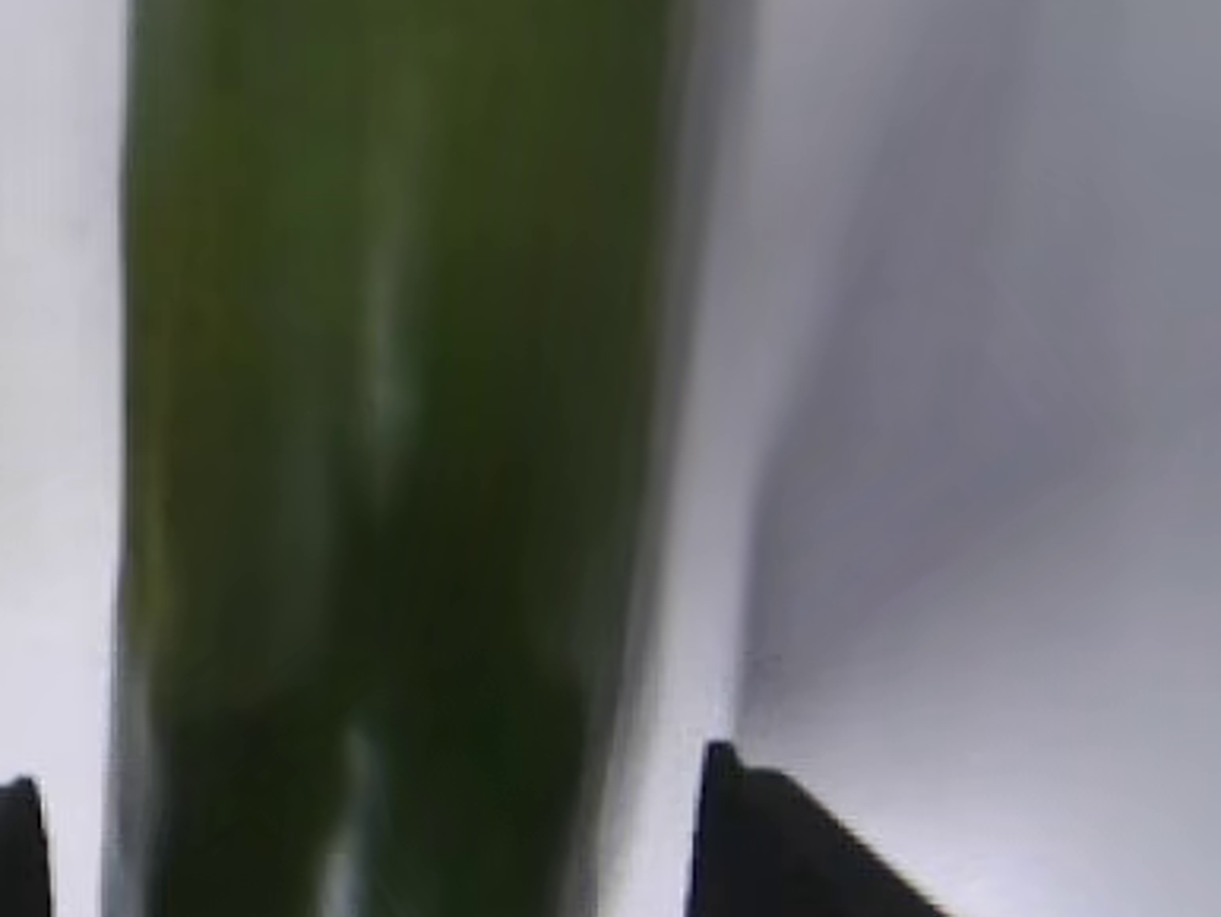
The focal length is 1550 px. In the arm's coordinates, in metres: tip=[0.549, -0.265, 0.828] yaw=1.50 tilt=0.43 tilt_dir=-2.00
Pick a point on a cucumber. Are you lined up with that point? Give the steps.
Cucumber: at (400, 134)
Going straight down, the gripper lands at: (368, 868)
Gap right in the image ≈ 0.004 m
Gap up in the image ≈ 0.055 m
Image right, in the arm's axes = (cos(yaw), sin(yaw)) = (cos(1.50), sin(1.50)) = (0.071, 0.997)
Image up, in the arm's axes = (-sin(yaw), cos(yaw)) = (-0.997, 0.071)
Move = gap right × image right + gap up × image up = 0.004 × (0.071, 0.997) + 0.055 × (-0.997, 0.071) = (-0.055, 0.008) m
Target = tip + move = (0.549, -0.265) + (-0.055, 0.008) = (0.494, -0.257) m
Length of the move = √((-0.055)² + 0.008²) = 0.056 m
Lined up (within 0.02 m)? 0.056 ≥ 0.02, so no
